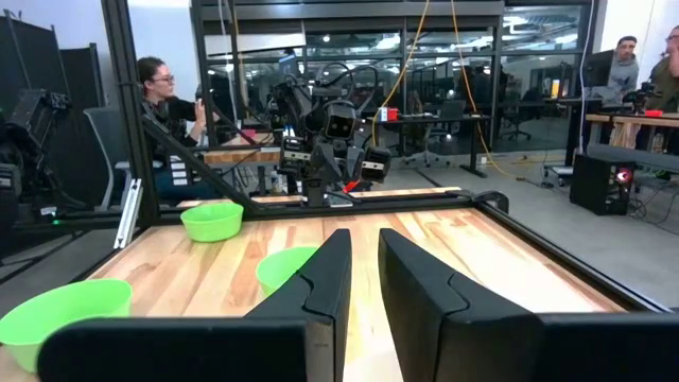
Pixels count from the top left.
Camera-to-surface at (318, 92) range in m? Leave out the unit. 0.62
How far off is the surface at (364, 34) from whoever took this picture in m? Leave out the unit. 4.39
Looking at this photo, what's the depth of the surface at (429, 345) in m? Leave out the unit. 0.07
